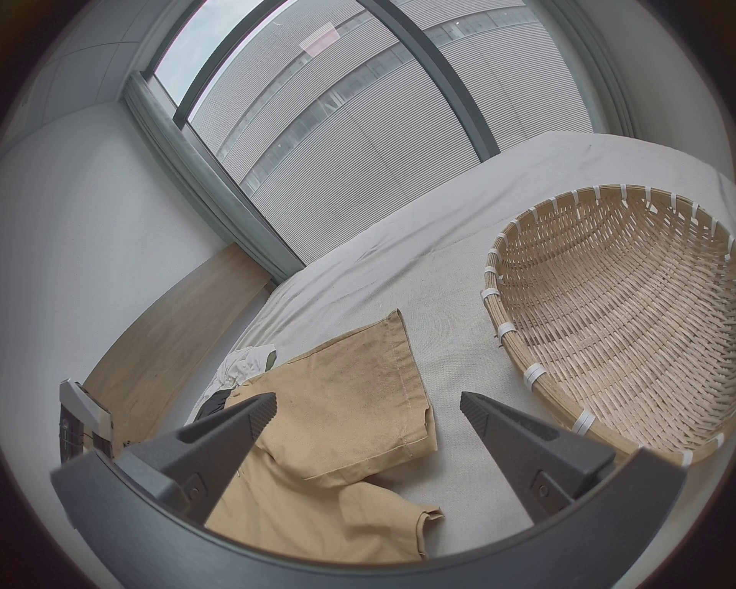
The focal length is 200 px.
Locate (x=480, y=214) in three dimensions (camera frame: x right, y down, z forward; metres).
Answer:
(0.264, -0.188, 0.404)

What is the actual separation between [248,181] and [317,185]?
0.530 m

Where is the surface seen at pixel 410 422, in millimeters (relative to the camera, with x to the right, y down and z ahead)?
(39, 114, 157)

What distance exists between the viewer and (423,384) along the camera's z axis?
0.205m

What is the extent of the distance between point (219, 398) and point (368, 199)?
117.8 cm

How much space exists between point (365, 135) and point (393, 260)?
88.7 cm

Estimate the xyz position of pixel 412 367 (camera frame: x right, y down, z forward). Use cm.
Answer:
(5.5, 8.7, 22.8)

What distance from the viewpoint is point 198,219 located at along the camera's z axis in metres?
1.129

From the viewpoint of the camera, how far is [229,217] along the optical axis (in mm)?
1111

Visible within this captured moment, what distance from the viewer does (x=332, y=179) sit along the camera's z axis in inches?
42.47

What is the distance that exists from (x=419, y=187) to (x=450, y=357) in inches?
42.42

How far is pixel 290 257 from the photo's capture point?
131.7 cm

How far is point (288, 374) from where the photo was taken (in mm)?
389

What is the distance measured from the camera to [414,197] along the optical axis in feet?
3.466

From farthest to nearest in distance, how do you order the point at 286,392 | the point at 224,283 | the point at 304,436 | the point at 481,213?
the point at 224,283 → the point at 481,213 → the point at 286,392 → the point at 304,436

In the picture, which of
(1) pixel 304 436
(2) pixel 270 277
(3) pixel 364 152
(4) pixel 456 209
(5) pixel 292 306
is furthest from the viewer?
(2) pixel 270 277

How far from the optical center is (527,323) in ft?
0.537

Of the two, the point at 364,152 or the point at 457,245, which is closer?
the point at 457,245

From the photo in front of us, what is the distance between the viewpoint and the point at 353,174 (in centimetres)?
104.5

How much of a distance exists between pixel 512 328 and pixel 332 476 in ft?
0.640

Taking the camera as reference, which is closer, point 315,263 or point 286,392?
point 286,392

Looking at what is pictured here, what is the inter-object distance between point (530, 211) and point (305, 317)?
1.894ft

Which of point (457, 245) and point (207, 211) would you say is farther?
point (207, 211)
